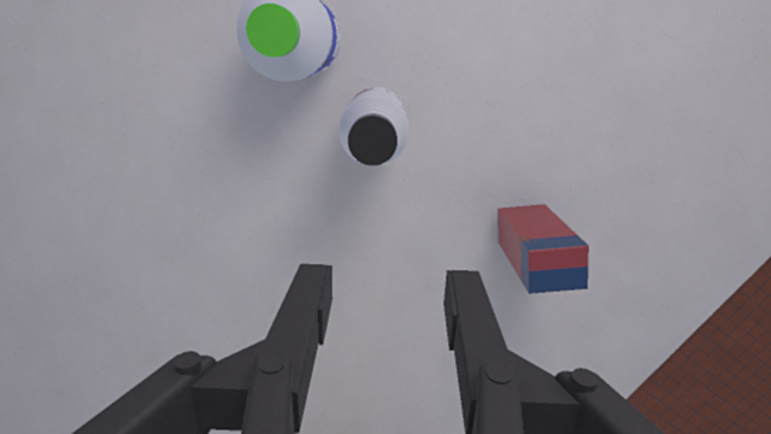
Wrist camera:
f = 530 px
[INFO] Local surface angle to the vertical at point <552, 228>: 0 deg
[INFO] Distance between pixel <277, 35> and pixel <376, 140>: 8 centimeters
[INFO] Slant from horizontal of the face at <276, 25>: 0 deg
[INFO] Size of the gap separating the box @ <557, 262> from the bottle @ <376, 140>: 11 centimeters
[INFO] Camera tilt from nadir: 17 deg
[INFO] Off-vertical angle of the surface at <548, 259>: 90 deg
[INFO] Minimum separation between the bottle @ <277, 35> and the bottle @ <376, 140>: 3 centimeters
